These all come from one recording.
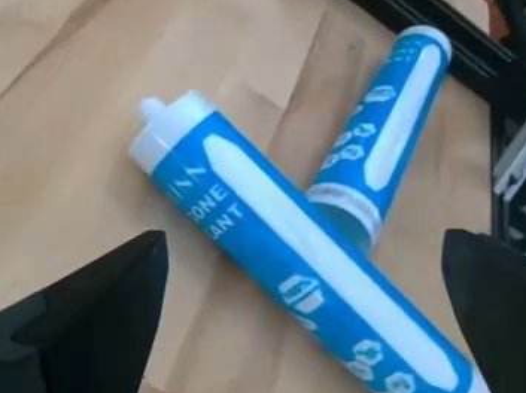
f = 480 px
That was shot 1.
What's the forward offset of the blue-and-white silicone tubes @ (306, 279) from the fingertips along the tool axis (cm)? 10.0
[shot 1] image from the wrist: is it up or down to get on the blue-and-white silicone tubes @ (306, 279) down
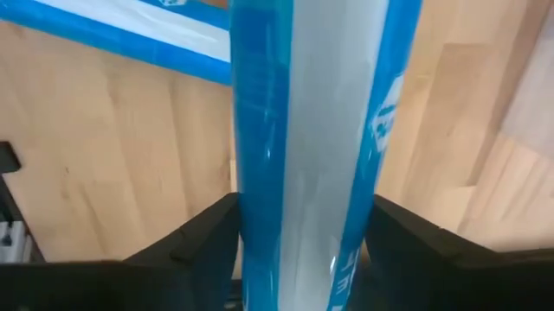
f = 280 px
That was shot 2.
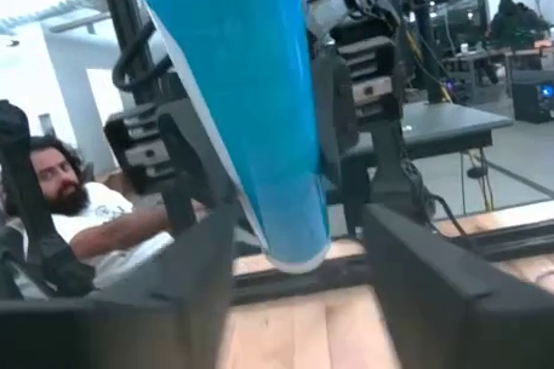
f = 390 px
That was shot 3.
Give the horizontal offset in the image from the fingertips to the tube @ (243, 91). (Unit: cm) left: 1.8
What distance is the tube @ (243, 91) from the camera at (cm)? 13.6
